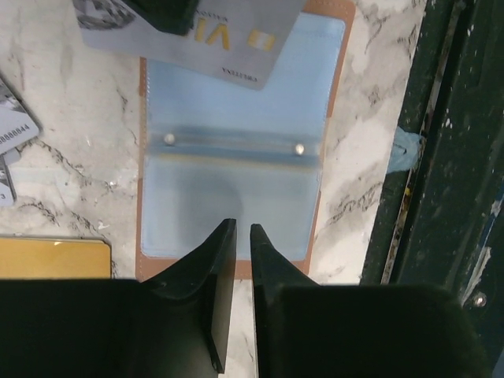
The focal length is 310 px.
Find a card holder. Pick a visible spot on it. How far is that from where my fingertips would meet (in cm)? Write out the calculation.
Where the fingertips would meet: at (240, 231), depth ~ 14.9 cm
Card holder: at (231, 151), depth ~ 17.4 cm
Forward = object depth - fingertip depth = 17.4 - 14.9 = 2.5 cm
Right of the fingertips ~ -0.6 cm
Down from the fingertips ~ -4.2 cm
Straight-line distance = sqrt(forward**2 + right**2 + down**2) = sqrt(2.5**2 + (-0.6)**2 + (-4.2)**2) = 4.9 cm
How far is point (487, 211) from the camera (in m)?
0.221
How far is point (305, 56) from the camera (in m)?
0.163
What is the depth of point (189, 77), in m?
0.158
